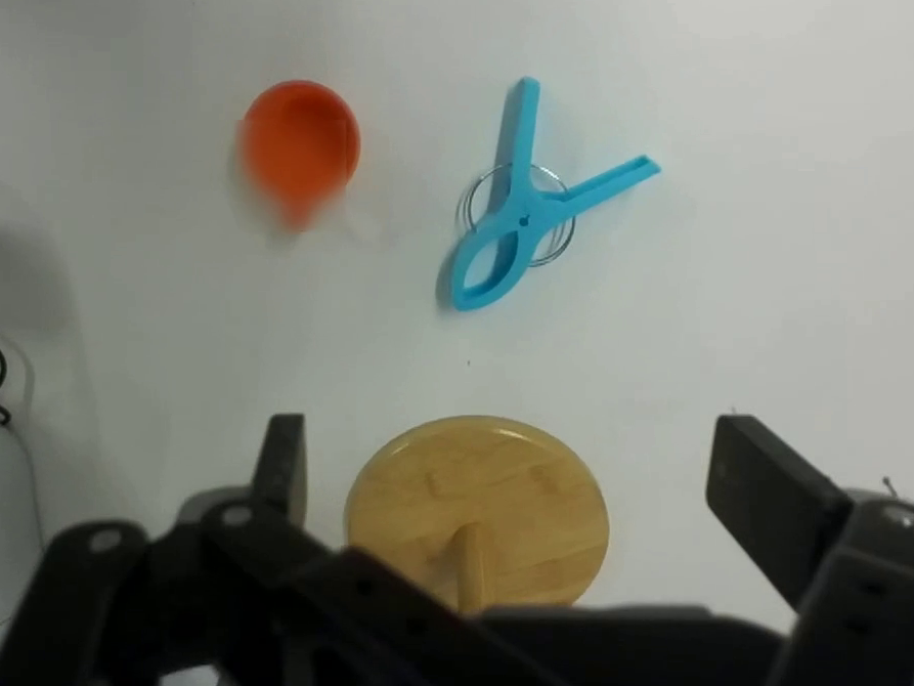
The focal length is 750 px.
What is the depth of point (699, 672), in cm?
8.6
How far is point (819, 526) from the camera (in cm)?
12.2
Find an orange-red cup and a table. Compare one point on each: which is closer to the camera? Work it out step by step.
Orange-red cup: pixel (299, 140), depth ≈ 36.4 cm
Table: pixel (162, 310), depth ≈ 44.3 cm
Compare the depths: 36.4 < 44.3
Closer to the camera: orange-red cup
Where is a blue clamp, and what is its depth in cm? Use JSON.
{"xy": [534, 212], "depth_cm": 38.1}
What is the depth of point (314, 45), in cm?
37.8
